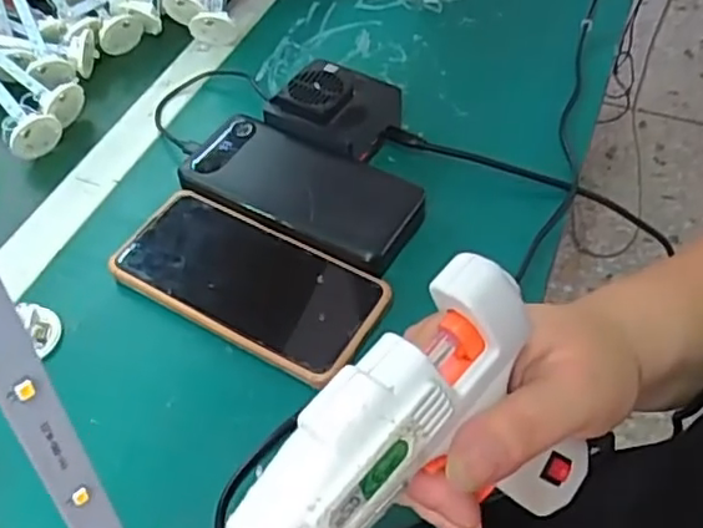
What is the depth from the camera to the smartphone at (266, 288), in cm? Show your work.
Opposite edges: (141, 226), (361, 343)
Real size parallel to the image plane ≈ 15.4 cm
Apparent size = √((361 - 141)² + (343 - 226)²) = 249 px
Focal length ≈ 730 px
Depth = focal length × real size / apparent size = 730 × 15.4 / 249 = 45.1 cm
